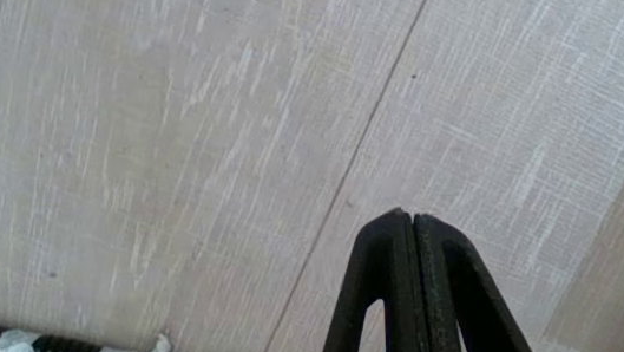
depth at the spot at pixel 122,109: 41.6 cm
camera range to the spot at pixel 247,225: 43.0 cm
depth to the spot at pixel 278,144: 41.4 cm
